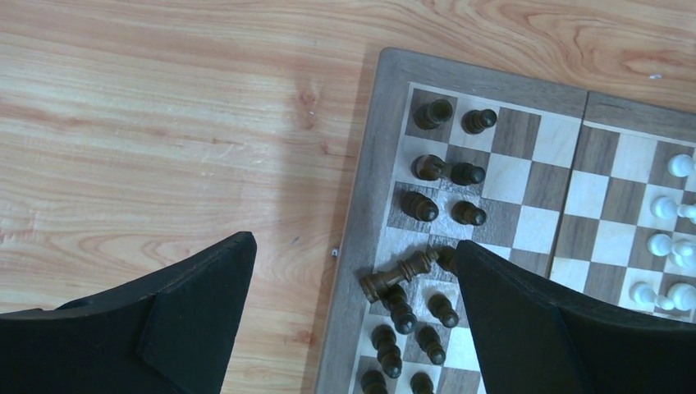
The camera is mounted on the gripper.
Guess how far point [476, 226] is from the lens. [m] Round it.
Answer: 0.24 m
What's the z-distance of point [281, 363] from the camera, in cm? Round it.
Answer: 26 cm
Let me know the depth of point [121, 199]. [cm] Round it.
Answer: 24 cm
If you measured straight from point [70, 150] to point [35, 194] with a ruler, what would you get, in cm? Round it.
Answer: 4 cm
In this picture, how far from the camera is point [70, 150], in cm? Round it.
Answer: 24 cm
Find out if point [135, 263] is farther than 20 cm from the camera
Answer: Yes
